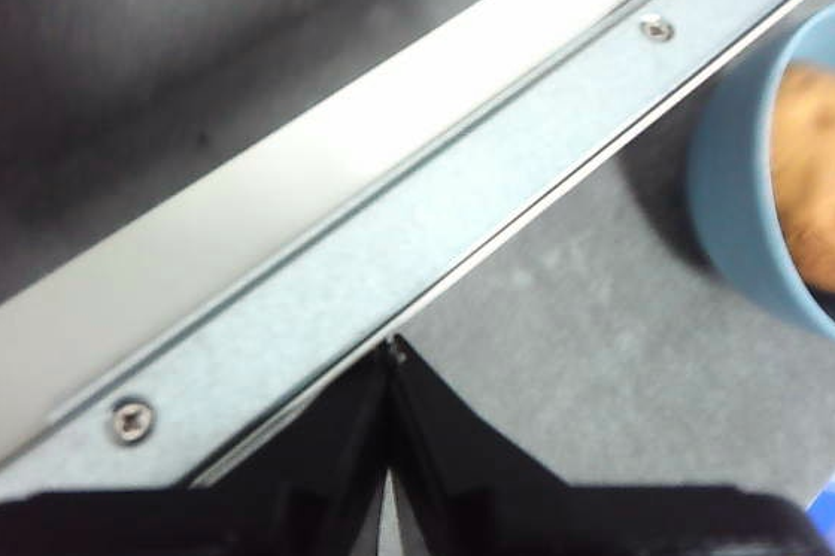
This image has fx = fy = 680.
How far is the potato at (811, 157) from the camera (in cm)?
24.6
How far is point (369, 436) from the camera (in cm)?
9.6
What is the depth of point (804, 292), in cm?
21.3
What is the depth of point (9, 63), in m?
0.197
